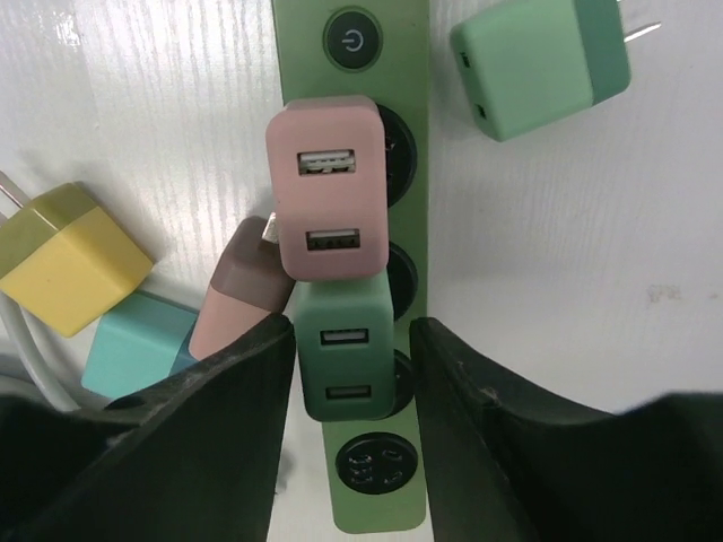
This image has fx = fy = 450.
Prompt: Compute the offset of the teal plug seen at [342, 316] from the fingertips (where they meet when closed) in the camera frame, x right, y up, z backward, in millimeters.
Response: (-1, 6, 38)

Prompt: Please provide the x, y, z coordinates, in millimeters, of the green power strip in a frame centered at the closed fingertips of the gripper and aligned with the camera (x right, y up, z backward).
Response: (5, 84, 19)

